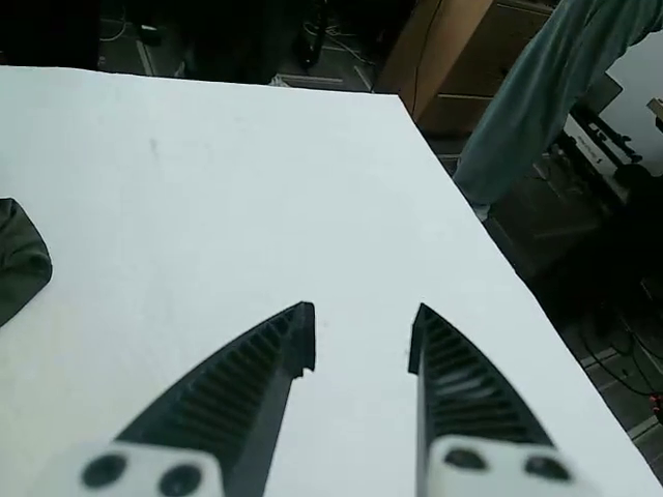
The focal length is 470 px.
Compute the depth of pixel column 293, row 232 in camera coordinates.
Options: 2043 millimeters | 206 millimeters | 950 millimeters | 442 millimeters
442 millimeters
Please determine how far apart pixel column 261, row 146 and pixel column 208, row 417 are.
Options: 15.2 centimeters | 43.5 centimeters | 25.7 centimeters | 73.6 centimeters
43.5 centimeters
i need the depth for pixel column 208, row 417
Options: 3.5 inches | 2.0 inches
3.5 inches
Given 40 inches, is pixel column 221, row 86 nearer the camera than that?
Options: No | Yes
Yes
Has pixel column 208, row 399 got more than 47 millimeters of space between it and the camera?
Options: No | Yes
Yes
